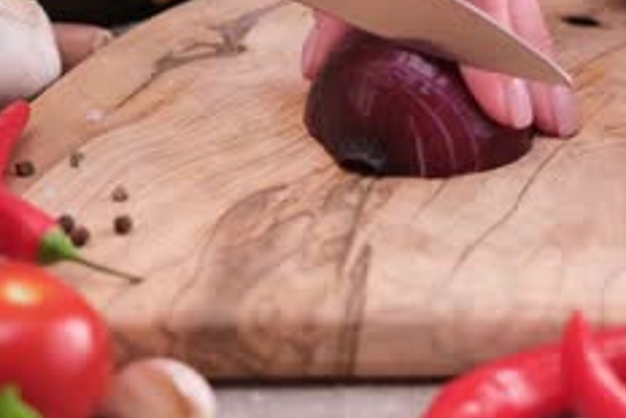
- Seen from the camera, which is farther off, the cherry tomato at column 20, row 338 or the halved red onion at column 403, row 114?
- It's the halved red onion.
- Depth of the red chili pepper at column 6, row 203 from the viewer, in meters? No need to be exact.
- Depth: 0.69 m.
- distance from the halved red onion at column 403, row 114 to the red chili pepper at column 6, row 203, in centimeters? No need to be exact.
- Around 11 cm.
